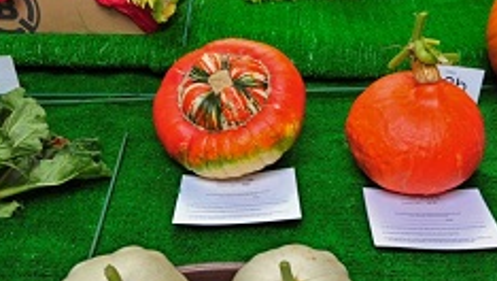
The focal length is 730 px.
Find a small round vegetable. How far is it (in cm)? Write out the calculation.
Location: (417, 126)
Edges: (419, 13), (419, 194)
Span in the image = 194 - 13 = 181 px
Real span: about 19.4 cm
Distance = focal length * real span / span in the image = 730 * 19.4 / 181 = 78.2 cm
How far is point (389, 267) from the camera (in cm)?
73.2
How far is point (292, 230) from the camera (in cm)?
78.3
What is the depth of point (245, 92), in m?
0.82
